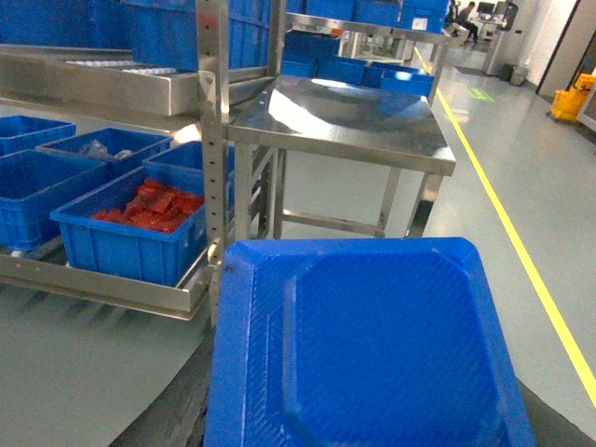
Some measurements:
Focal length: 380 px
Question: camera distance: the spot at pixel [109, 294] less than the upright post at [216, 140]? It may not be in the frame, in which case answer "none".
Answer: nope

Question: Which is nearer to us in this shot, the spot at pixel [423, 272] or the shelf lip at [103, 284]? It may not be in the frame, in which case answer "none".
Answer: the spot at pixel [423, 272]

